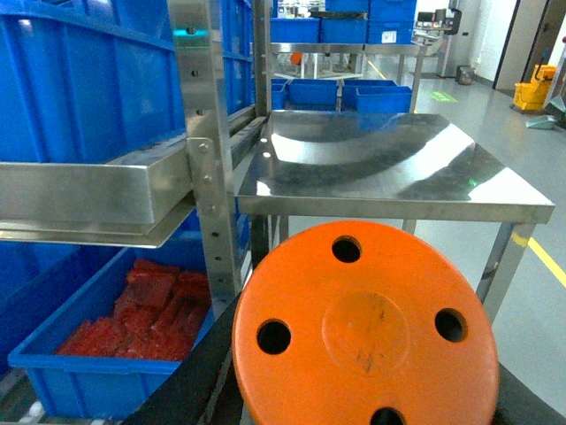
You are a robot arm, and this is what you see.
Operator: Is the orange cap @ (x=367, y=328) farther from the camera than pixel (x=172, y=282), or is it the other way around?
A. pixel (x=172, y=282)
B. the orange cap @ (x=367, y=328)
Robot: A
